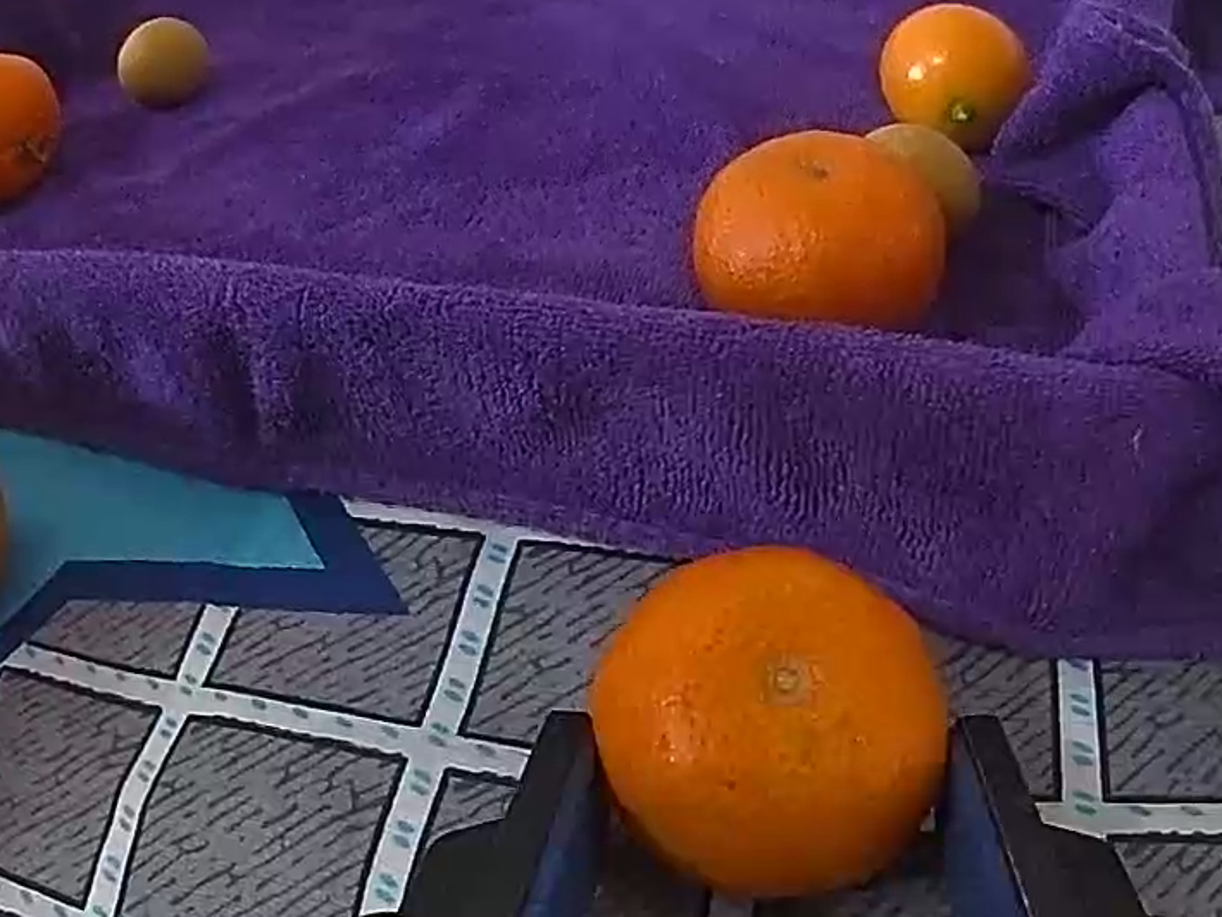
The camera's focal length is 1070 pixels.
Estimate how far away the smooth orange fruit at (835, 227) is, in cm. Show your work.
Real size ≈ 4.1 cm
Edge pixels: (696, 215), (945, 237)
Size in the image = sqrt((945 - 696)^2 + (237 - 215)^2) = 250 px
Depth = focal length * real size / size in the image = 1070 * 4.1 / 250 = 17.5 cm
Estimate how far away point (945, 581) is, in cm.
14.3
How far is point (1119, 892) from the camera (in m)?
0.086
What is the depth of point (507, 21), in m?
0.276
